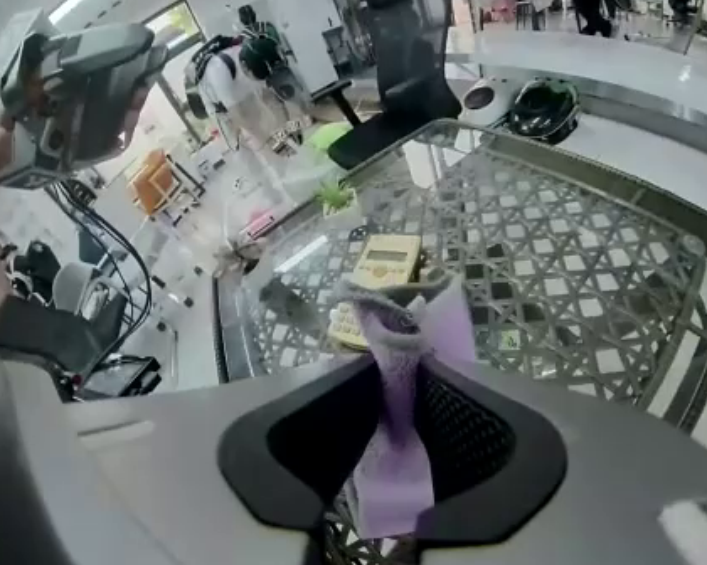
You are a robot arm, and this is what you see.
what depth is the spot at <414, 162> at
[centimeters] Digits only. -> 44.8
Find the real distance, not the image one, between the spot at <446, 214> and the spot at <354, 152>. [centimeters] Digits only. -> 82.0
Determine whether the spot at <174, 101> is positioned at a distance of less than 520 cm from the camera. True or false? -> true
